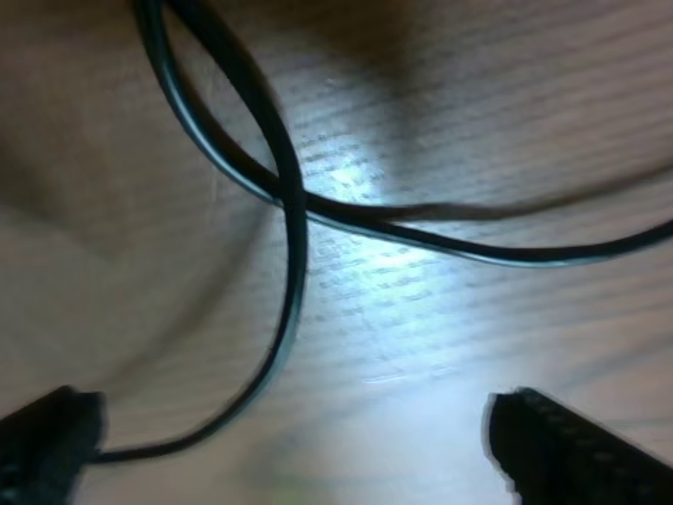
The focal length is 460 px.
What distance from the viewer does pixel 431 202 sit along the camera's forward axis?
0.385 feet

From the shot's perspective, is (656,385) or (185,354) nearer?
(185,354)

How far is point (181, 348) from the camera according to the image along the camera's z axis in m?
0.135

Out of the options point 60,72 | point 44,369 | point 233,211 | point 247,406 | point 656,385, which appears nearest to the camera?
point 60,72

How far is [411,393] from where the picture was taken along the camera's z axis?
0.165m

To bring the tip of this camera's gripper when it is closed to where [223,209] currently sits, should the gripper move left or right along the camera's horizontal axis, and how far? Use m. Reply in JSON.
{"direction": "left", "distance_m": 0.018}

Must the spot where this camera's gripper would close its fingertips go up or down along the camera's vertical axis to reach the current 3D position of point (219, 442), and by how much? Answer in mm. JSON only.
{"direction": "down", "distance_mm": 37}

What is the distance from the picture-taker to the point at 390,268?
0.128m

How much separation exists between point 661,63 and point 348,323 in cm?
9.8

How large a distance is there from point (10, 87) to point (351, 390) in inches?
5.11

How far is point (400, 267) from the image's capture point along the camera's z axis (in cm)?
12.9

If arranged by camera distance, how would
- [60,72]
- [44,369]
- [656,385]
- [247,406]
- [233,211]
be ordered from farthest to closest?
[656,385]
[247,406]
[44,369]
[233,211]
[60,72]

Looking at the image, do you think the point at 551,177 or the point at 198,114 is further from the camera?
the point at 551,177

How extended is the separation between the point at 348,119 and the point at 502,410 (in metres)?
0.069

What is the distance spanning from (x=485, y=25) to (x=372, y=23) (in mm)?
23

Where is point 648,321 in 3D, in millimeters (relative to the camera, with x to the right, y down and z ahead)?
(103, 23, 159)

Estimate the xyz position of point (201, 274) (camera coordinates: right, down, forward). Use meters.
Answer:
(-0.036, 0.006, 0.119)

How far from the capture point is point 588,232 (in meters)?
0.131

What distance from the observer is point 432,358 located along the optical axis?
15.4cm

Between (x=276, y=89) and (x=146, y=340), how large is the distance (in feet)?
0.271

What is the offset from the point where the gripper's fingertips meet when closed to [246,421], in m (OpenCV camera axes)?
(-0.023, 0.027, 0.066)

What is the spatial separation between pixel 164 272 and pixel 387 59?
7.5cm

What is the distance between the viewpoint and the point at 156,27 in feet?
0.271

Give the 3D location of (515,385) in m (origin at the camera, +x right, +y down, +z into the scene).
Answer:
(0.064, 0.048, 0.170)

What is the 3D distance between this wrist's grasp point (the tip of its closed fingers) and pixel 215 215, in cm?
5.0

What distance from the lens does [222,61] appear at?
3.50 inches

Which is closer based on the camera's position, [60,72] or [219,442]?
[60,72]
